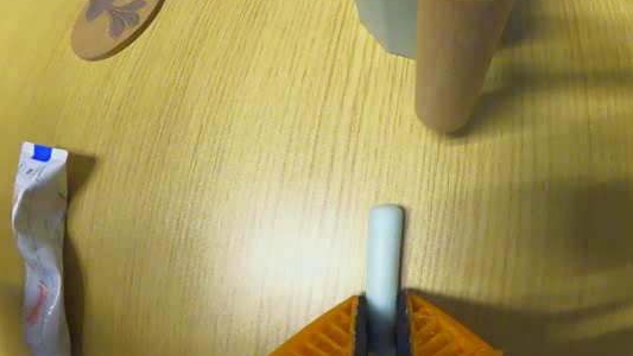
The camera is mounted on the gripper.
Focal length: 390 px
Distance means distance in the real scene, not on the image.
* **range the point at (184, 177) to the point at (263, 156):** 4.4 centimetres
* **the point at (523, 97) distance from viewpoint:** 15.3 centimetres
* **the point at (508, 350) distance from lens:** 13.5 centimetres
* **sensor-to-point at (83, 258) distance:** 19.2 centimetres
